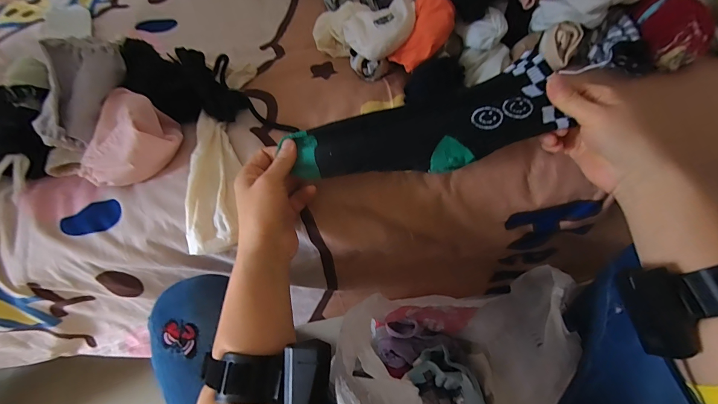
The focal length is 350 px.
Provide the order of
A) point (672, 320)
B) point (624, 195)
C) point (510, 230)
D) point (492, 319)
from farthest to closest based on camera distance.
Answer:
1. point (492, 319)
2. point (510, 230)
3. point (624, 195)
4. point (672, 320)

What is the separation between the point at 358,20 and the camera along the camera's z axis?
0.419 m

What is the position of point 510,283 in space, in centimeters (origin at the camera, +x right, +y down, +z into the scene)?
(24.3, 13.0, 55.8)

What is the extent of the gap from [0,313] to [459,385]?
25.69 inches

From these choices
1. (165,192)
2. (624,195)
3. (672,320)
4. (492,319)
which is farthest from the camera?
(492,319)

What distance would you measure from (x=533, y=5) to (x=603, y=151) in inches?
8.71

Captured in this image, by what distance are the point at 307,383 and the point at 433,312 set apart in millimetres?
427

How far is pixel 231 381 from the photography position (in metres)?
0.273

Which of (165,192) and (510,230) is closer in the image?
(165,192)

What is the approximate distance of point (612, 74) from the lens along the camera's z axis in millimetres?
433

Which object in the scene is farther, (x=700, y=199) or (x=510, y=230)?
(x=510, y=230)

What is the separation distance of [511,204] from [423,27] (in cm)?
23.6

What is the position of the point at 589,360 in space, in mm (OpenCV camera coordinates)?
(250, 172, 378)

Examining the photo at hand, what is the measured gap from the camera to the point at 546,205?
1.317ft

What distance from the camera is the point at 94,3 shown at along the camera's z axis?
2.076 feet

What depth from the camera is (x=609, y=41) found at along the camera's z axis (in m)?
0.424

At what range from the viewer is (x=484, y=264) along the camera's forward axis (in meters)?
0.511

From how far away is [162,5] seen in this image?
0.624m

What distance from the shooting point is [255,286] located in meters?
0.301

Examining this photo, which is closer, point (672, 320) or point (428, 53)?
point (672, 320)

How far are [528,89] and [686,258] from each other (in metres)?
0.193

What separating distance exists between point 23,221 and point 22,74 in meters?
0.161

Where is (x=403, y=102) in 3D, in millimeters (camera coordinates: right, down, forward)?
(56, -125, 438)
